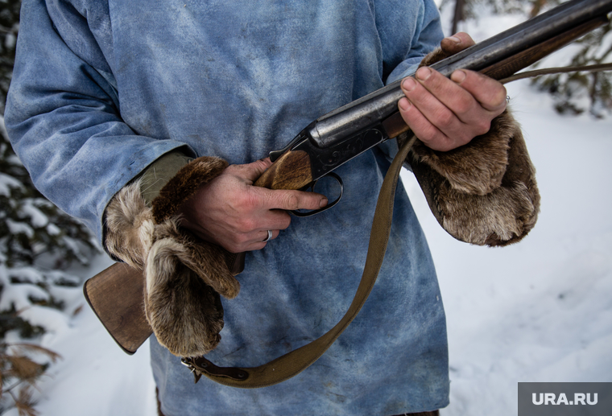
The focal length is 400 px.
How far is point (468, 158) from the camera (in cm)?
39.0
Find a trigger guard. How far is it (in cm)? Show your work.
Location: (326, 206)
Edge pixels: (295, 216), (341, 179)
Size in pixels = √((341 − 295)² + (216 − 179)²) = 59 px
Physical size ≈ 7.0 cm
Depth = focal length × physical size / size in pixels = 400 × 7.0 / 59 = 47.5 cm
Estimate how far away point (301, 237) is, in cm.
48.7
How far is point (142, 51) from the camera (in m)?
0.438
